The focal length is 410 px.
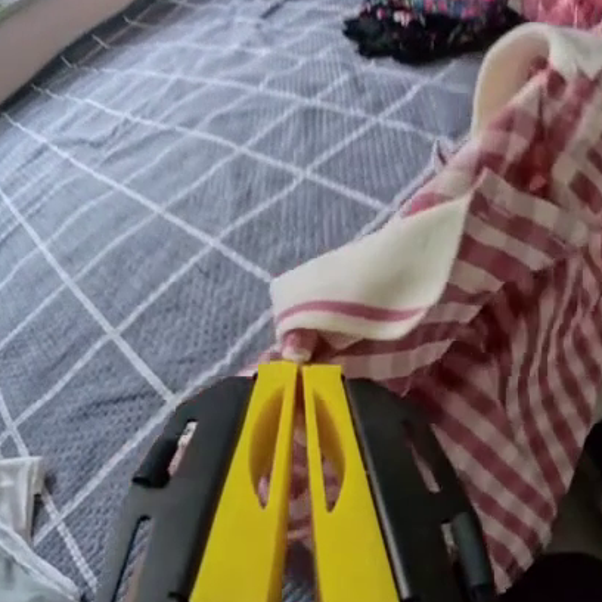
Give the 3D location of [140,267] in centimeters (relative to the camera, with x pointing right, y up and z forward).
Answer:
(-22.9, 5.2, 57.4)

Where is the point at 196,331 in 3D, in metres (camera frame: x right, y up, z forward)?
(-0.123, -0.034, 0.481)

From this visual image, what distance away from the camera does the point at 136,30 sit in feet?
5.085

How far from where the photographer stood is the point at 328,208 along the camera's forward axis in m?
0.571

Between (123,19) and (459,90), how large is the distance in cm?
167.8

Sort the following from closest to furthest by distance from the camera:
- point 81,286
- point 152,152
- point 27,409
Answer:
point 27,409
point 81,286
point 152,152

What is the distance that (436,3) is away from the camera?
796 mm

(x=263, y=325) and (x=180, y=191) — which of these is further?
(x=180, y=191)

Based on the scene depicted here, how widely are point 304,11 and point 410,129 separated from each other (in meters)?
0.836

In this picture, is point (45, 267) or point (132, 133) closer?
point (45, 267)

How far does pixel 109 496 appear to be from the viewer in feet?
1.181

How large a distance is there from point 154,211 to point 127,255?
9.9cm

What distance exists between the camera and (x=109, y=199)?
0.716 metres

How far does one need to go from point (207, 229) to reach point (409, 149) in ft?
1.080

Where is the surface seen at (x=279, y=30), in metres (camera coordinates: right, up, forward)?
(-0.060, 0.798, 1.093)

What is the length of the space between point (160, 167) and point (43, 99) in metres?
1.030

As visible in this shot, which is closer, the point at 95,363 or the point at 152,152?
the point at 95,363

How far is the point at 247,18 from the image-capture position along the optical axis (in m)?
1.224

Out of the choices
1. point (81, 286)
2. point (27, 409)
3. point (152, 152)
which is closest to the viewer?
point (27, 409)

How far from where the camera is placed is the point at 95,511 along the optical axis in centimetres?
35.3

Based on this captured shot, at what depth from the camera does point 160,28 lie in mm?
1445

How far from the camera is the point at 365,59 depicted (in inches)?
33.58

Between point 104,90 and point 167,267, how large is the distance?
94.7cm
